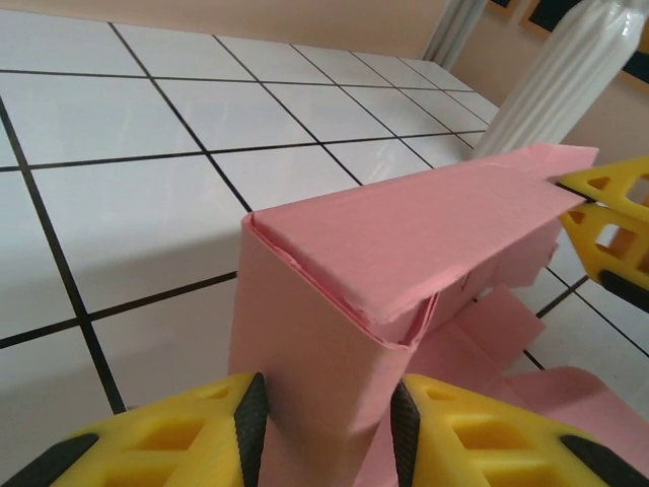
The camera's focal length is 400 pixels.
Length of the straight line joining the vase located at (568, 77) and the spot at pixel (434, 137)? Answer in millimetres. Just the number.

137

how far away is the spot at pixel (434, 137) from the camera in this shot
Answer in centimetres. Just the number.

42

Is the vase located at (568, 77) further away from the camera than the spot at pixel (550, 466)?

Yes

